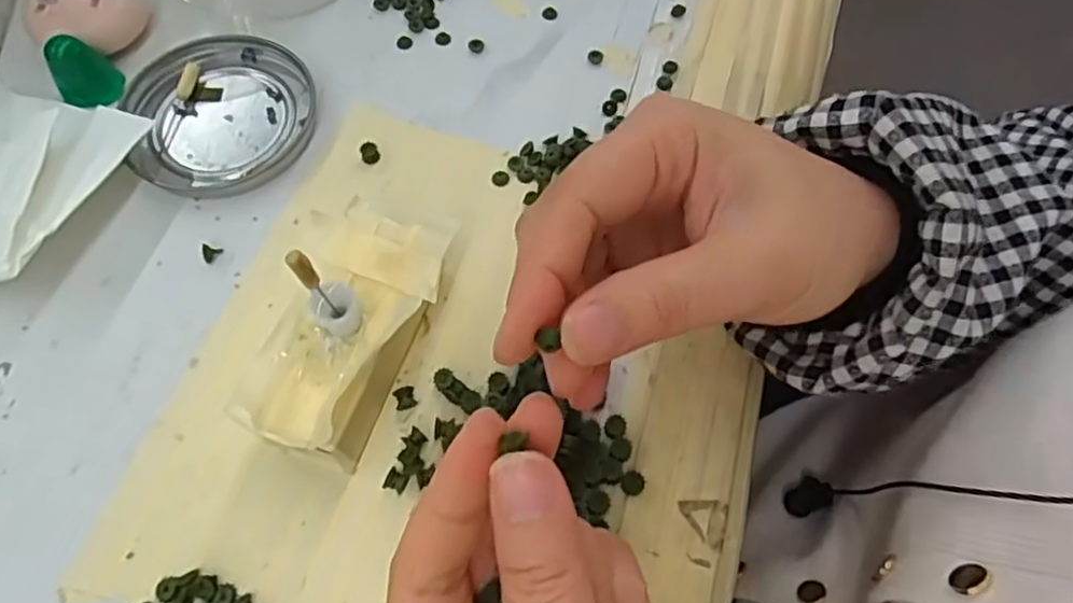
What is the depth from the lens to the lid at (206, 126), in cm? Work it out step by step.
Opposite edges: (120, 107), (316, 107)
Physical size across the line of sight ≈ 8.4 cm
Apparent size = 316 − 120 = 196 px
Focal length ≈ 710 px
Depth = focal length × physical size / apparent size = 710 × 8.4 / 196 = 30.4 cm
